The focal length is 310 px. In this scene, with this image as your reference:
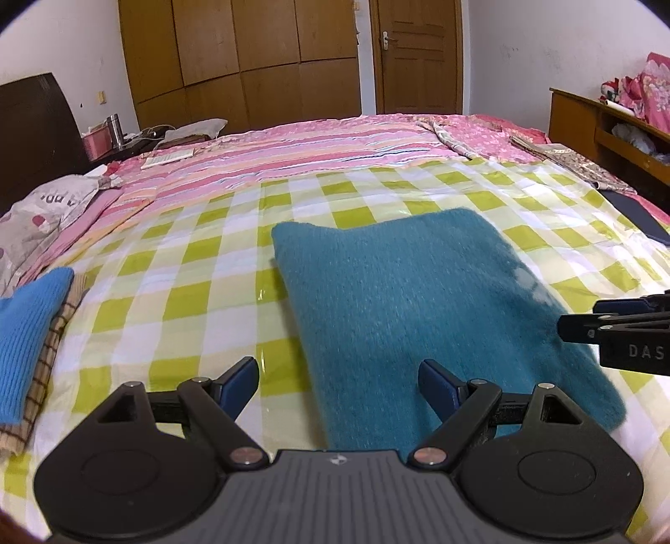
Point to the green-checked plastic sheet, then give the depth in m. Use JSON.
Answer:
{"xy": [189, 272], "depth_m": 0.374}

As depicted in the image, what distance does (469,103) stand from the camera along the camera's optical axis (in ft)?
8.422

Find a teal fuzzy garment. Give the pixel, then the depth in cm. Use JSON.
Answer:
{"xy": [398, 293], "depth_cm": 20.9}

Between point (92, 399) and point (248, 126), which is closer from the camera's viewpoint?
point (92, 399)

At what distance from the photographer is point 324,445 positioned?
205 mm

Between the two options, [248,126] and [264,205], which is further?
[248,126]

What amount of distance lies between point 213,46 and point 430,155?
1.929 metres

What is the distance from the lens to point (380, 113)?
2.542 metres

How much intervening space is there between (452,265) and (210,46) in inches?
90.79

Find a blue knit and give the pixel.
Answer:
(25, 331)

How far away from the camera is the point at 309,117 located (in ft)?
6.670

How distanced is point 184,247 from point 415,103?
2882 mm

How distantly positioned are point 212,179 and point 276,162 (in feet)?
0.543

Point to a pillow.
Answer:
[42,205]

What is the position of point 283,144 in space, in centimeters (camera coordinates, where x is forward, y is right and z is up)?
(85.2, -16.1, 43.7)

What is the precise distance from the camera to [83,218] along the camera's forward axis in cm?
60.6

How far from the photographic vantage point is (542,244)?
35.6 cm

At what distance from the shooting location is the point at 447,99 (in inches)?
99.74

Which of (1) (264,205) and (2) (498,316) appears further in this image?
(1) (264,205)

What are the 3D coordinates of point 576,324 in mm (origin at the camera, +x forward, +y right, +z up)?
(149, 146, -21)

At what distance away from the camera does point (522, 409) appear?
0.085 m

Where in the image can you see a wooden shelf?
(607, 126)
